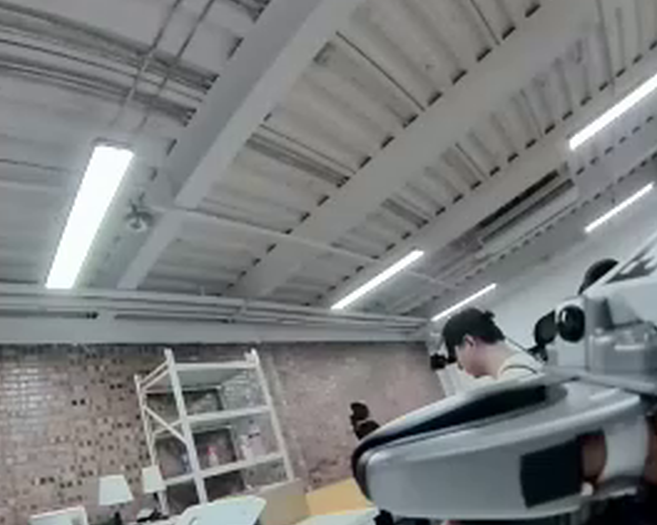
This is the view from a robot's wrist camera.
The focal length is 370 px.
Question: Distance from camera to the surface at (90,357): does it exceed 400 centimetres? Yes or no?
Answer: no

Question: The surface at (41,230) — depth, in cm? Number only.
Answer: 225

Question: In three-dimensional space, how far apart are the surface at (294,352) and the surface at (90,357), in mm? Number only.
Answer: 2691

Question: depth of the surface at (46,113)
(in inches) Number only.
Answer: 66

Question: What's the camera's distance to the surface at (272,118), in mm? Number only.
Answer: 2558

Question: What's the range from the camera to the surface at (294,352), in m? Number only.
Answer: 4.83

